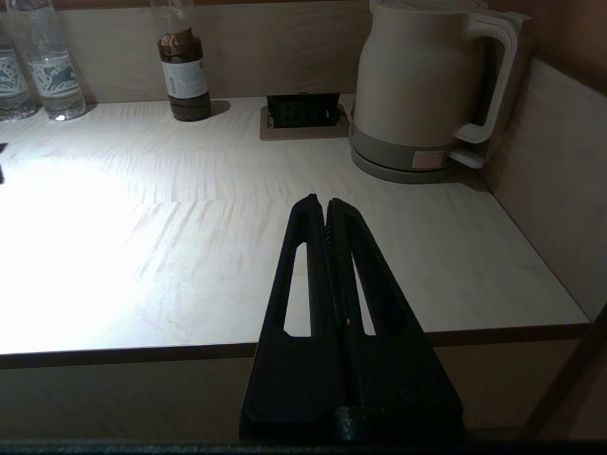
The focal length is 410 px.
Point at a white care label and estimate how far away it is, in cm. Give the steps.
Location: (185, 78)
Endpoints: (165, 81), (204, 75)
Span in the image = √((204 - 165)² + (81 - 75)²) = 39 px
Actual span ≈ 6.0 cm
Depth = focal length · actual span / span in the image = 410 · 6.0 / 39 = 63.1 cm
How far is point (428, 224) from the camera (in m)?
0.437
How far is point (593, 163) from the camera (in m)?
0.321
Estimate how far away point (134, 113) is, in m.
0.686
